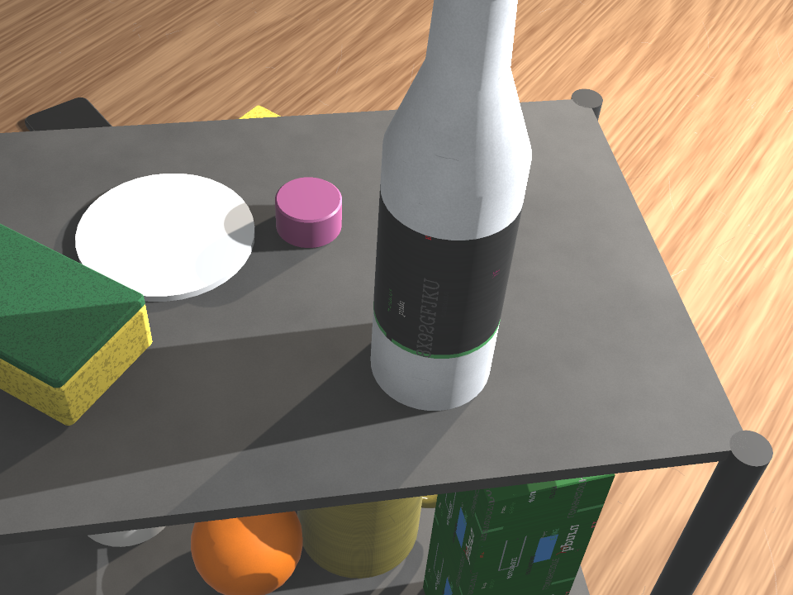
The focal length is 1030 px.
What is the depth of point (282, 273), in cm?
54.9
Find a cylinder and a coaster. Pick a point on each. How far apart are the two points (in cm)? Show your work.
Cylinder: at (308, 212), depth ≈ 55.1 cm
Coaster: at (167, 235), depth ≈ 55.7 cm
Gap in the image plane ≈ 7.8 cm
Depth gap = 55.7 - 55.1 = 0.6 cm
Distance = sqrt(gap in the image plane^2 + depth gap^2) = sqrt(7.8^2 + 0.6^2) = 7.8 cm
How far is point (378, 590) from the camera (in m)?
0.746
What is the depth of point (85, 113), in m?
1.094
